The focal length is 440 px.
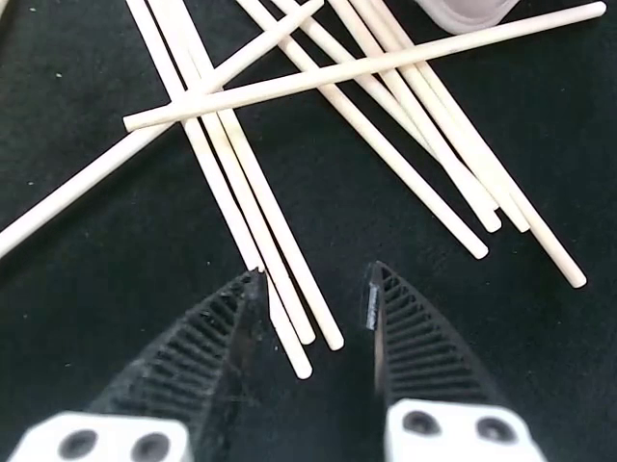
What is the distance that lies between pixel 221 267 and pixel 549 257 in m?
0.13

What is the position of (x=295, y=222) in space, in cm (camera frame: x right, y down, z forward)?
(-0.3, -0.1, 16.5)

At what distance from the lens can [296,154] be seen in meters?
0.17

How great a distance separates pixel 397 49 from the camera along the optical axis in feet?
0.54

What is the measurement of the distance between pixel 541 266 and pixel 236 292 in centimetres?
12.4

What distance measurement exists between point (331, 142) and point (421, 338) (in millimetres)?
87

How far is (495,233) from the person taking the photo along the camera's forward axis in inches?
6.82

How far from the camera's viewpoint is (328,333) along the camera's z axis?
0.532 feet

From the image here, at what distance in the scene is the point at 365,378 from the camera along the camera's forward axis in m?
0.17

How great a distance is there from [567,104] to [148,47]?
6.45 inches

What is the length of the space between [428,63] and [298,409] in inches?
5.58

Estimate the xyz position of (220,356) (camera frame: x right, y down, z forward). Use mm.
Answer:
(-19, 31, 102)

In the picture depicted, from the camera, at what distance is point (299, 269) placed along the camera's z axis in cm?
16.2

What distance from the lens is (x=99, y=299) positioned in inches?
6.19

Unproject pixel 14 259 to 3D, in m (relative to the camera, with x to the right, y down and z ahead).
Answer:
(-0.102, 0.012, 0.155)

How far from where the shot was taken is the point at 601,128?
0.18 m

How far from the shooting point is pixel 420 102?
0.553 ft

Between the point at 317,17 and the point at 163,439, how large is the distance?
0.493ft
